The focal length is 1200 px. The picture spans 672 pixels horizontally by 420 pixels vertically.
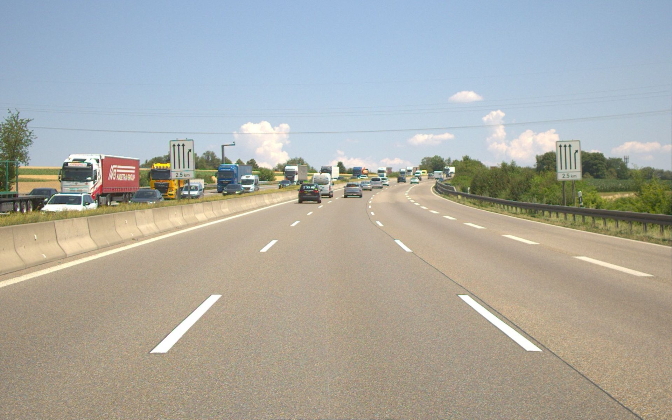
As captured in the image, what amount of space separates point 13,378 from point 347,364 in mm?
2850

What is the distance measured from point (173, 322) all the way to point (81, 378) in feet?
13.1

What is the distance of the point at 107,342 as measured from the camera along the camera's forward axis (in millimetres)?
11862

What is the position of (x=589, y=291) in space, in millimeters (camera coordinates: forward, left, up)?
(18589, -3969, -1310)

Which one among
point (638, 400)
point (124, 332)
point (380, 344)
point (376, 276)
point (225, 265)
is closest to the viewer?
point (638, 400)

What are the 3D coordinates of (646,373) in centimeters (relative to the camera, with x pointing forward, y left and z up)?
(1012, -264, -141)

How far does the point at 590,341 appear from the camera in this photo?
40.7 feet

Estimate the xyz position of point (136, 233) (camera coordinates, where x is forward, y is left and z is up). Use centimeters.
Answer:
(3389, 558, -78)

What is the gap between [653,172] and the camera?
58.6 m

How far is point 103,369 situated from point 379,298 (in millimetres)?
7312

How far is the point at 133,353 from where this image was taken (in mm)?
11207

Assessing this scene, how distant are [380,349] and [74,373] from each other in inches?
120

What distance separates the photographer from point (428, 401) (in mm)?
8787

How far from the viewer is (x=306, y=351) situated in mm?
11370

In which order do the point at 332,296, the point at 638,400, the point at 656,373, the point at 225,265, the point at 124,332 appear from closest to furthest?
the point at 638,400, the point at 656,373, the point at 124,332, the point at 332,296, the point at 225,265

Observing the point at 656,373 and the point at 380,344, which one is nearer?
the point at 656,373

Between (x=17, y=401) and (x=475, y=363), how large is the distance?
4089 mm

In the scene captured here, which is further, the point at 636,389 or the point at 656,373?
the point at 656,373

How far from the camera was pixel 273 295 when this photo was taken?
56.9ft

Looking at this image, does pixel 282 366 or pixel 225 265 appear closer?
pixel 282 366

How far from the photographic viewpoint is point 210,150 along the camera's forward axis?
6156 centimetres

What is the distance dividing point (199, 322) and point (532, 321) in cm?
393

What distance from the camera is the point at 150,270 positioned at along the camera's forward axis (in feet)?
73.3
